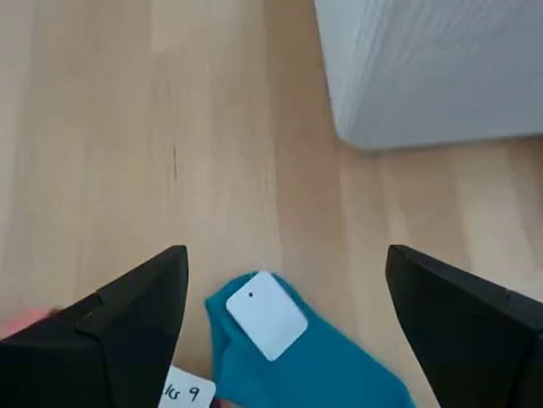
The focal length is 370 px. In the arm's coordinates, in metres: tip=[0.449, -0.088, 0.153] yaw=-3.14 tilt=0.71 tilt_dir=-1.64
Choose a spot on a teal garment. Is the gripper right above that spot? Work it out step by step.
Teal garment: at (310, 368)
Going straight down, the gripper lands at: (255, 304)
Error right in the picture ≈ 0.038 m
Error up in the picture ≈ -0.039 m
Picture right, in the arm's axes = (cos(yaw), sin(yaw)) = (cos(-3.14), sin(-3.14)) = (-1.000, -0.002)
Picture up, in the arm's axes = (-sin(yaw), cos(yaw)) = (0.002, -1.000)
Move = error right * picture right + error up * picture up = 0.038 * (-1.000, -0.002) + (-0.039) * (0.002, -1.000) = (-0.038, 0.039) m
Goal = tip + move = (0.449, -0.088) + (-0.038, 0.039) = (0.411, -0.049) m
Length of the move = sqrt((-0.038)^2 + 0.039^2) = 0.054 m
Lined up (within 0.02 m)? 0.054 >= 0.02, so no
